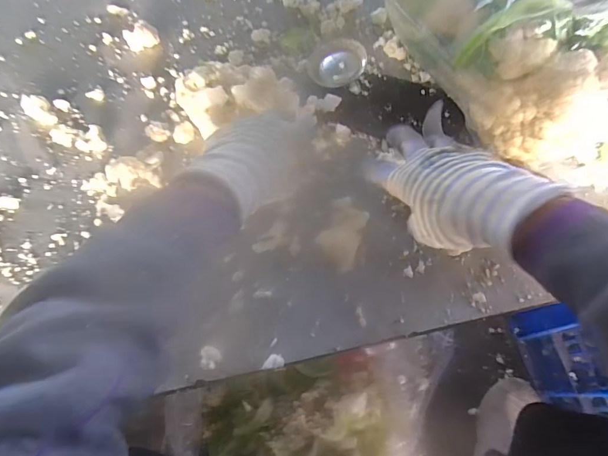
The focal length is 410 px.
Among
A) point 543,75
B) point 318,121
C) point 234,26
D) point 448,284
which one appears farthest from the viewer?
point 234,26

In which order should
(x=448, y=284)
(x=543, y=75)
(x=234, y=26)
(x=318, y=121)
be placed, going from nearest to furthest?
(x=543, y=75) < (x=448, y=284) < (x=318, y=121) < (x=234, y=26)

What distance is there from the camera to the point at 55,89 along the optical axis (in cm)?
45.5

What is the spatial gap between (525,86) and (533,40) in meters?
0.03

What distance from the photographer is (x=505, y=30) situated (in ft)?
1.07

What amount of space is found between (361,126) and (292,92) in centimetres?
8.3

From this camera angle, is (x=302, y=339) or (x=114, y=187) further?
(x=114, y=187)

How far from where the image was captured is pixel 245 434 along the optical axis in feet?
1.86

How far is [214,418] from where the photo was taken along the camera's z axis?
600mm

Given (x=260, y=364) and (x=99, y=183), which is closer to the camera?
(x=260, y=364)

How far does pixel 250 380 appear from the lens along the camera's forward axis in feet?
1.95

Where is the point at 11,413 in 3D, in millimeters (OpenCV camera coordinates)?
(-112, 71, 150)

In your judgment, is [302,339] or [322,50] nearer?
[302,339]

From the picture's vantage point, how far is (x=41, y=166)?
0.42 m

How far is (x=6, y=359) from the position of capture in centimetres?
16.8

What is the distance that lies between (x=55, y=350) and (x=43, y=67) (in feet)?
1.43

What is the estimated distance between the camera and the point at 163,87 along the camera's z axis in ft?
1.51

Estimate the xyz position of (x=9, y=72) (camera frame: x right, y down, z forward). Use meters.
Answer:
(-0.352, -0.186, 0.468)

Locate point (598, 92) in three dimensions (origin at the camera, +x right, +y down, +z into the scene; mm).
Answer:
(219, -101, 318)

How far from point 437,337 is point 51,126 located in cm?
54.7

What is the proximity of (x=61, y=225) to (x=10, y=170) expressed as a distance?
0.10 m

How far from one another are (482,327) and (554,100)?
44.0 cm

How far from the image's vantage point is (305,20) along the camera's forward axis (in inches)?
19.66
